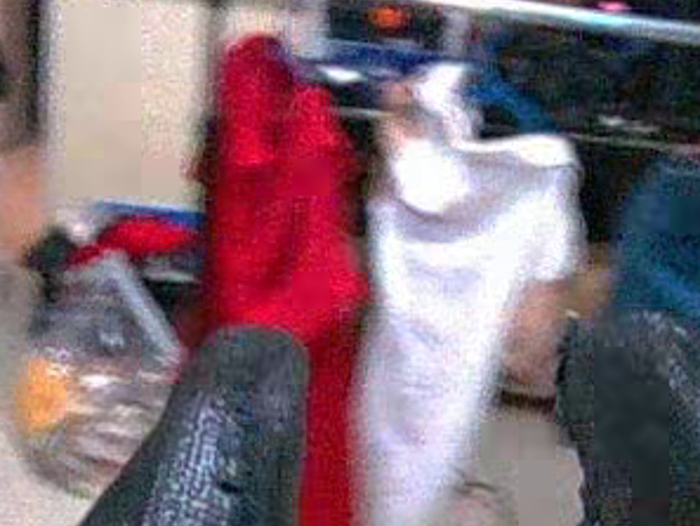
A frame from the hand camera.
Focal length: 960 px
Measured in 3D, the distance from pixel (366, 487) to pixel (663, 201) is 0.45 m.
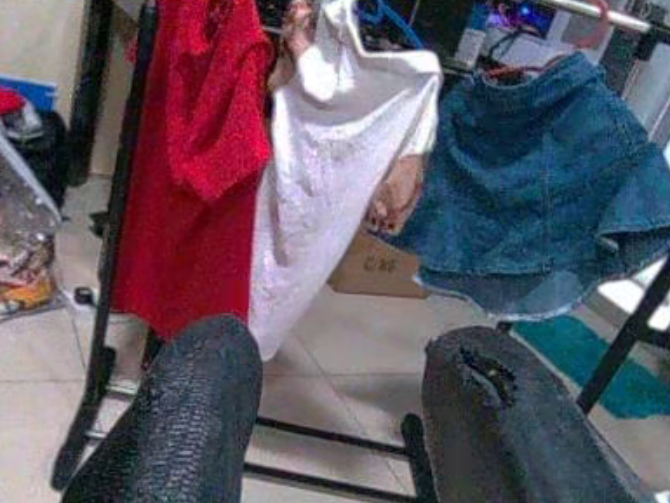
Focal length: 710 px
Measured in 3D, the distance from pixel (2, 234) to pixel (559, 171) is 1.02 m.
